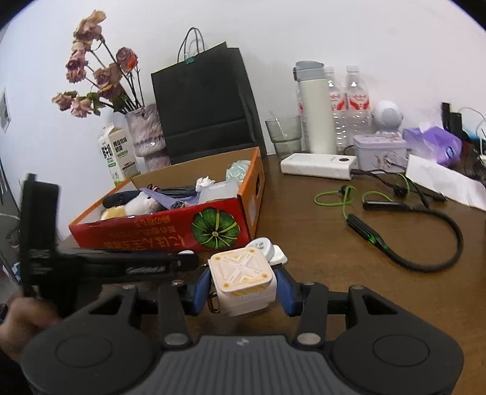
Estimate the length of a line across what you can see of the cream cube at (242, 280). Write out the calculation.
Actual size ≈ 3.2 cm
Endpoints: (215, 287), (273, 273)
Size in the image = sqrt((273 - 215)^2 + (287 - 273)^2) = 60 px
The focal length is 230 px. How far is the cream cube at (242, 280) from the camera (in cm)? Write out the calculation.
Distance from the camera = focal length * actual size / size in the image = 230 * 3.2 / 60 = 12.3 cm
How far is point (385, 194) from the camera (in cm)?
30.2
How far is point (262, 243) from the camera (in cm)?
24.3
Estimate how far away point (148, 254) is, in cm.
17.8
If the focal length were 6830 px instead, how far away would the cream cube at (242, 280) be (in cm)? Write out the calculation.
Distance from the camera = focal length * actual size / size in the image = 6830 * 3.2 / 60 = 364.3 cm
